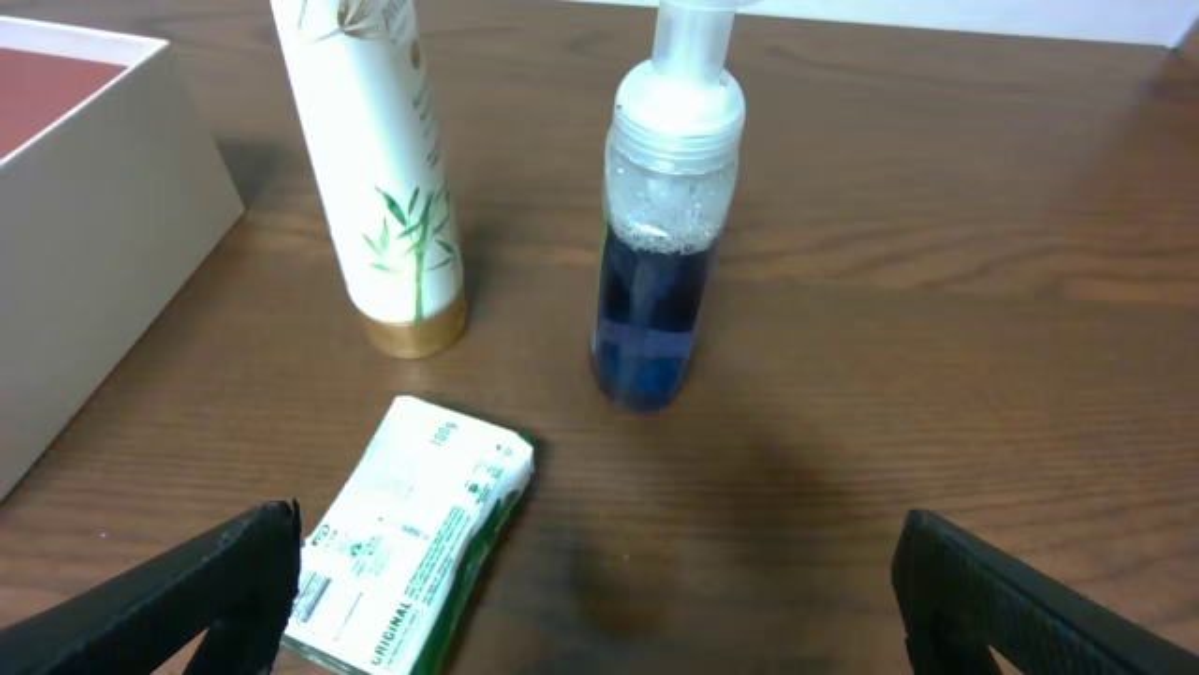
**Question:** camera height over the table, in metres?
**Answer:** 0.216 m

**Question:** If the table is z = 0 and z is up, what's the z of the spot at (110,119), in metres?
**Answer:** 0.079 m

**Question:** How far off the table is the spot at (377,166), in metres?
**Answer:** 0.101 m

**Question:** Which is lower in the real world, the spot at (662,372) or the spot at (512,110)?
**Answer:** The spot at (512,110)

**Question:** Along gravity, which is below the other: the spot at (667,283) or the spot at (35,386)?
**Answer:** The spot at (35,386)

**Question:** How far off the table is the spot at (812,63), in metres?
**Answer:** 0.000 m

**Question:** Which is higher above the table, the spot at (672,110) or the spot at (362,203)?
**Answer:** The spot at (672,110)

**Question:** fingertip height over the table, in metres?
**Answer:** 0.122 m

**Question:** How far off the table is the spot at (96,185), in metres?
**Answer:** 0.064 m

